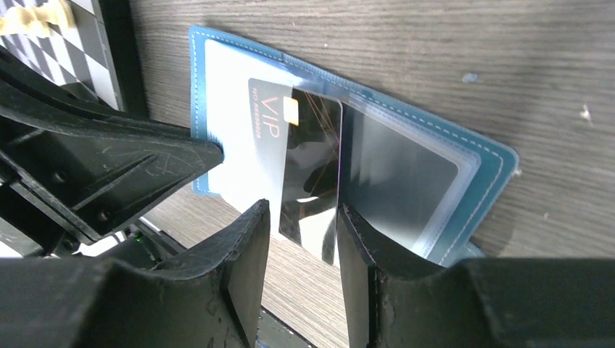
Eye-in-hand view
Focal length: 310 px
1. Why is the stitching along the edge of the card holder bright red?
It isn't red; it's pale, whitish stitching.
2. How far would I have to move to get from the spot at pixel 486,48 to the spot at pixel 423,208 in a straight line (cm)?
5.9 centimeters
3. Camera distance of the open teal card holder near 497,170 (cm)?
10.2 centimeters
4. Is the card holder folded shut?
No, it's lying open.
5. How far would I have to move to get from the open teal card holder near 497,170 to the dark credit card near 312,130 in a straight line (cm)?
7.1 centimeters
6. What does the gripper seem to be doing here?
Handling a card at an open card holder.
